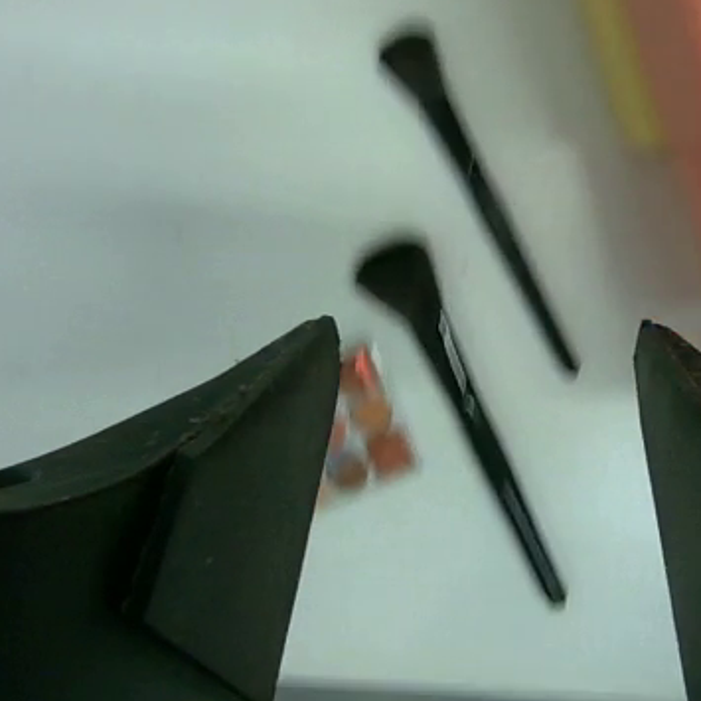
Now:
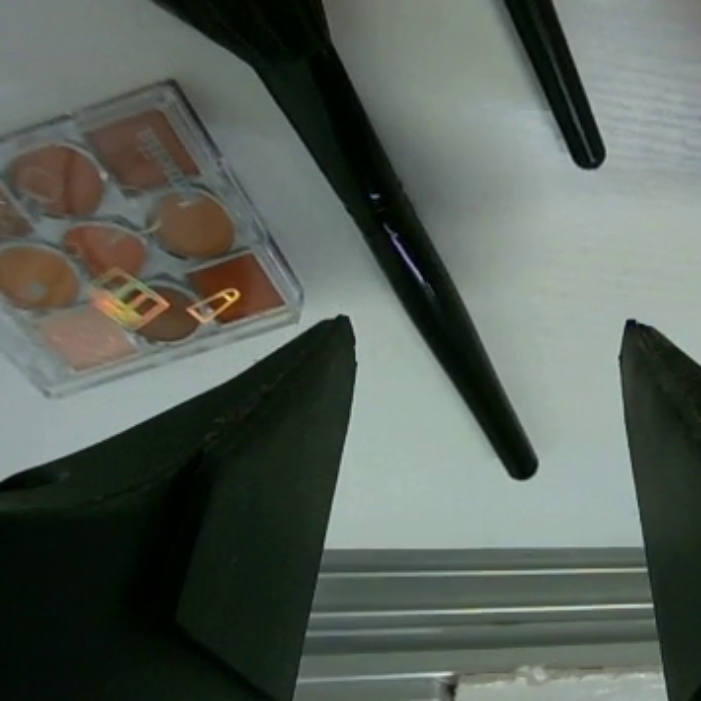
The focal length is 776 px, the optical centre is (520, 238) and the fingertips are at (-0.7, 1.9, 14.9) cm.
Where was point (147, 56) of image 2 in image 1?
[364, 325]
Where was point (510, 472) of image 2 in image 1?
[547, 602]
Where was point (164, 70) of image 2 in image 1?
[372, 330]
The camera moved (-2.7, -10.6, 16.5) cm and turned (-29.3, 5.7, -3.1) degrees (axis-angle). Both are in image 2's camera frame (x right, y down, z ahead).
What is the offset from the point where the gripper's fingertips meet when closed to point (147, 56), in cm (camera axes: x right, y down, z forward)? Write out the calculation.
In image 1: (364, 325)
Lens distortion: small
Without the rotation = (364, 325) rotated by (29.3, -5.7, 3.1) degrees = (270, -106)
Shift in y = -106 - 56 = -162 px
Pixels from centre = -106 - 238 = -344 px
Depth = (focal length * move down - pixels from centre * move ahead) / shift = (776 * (-10.6) - (-344) * 16.5) / (-162) = (-8225.6 - (-5676)) / (-162) = -2549.6 / (-162) = 15.7 cm
Right of the camera = (x - centre x) * depth / focal length = (147 - 520) * 15.7 / 776 = -7.5 cm
Down from the camera = (y - centre y) * depth / focal length = (56 - 238) * 15.7 / 776 = -3.7 cm
From the fingertips = (right, down, depth) - fingertips = (-7.5, -3.7, 15.7) - (-0.7, 1.9, 14.9) = (-6.8, -5.6, 0.8) cm
Between the fingers? no
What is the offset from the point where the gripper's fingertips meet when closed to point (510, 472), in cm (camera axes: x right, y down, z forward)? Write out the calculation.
In image 1: (547, 602)
Lens distortion: small
Without the rotation = (547, 602) rotated by (29.3, -5.7, 3.1) degrees = (462, 180)
Shift in y = 180 - 472 = -292 px
Pixels from centre = 180 - 238 = -58 px
Depth = (focal length * move down - pixels from centre * move ahead) / shift = (776 * (-10.6) - (-58) * 16.5) / (-292) = (-8225.6 - (-957)) / (-292) = -7268.6 / (-292) = 24.9 cm
Right of the camera = (x - centre x) * depth / focal length = (510 - 520) * 24.9 / 776 = -0.3 cm
Down from the camera = (y - centre y) * depth / focal length = (472 - 238) * 24.9 / 776 = 7.5 cm
From the fingertips = (right, down, depth) - fingertips = (-0.3, 7.5, 24.9) - (-0.7, 1.9, 14.9) = (0.4, 5.6, 10.0) cm
Between the fingers? no
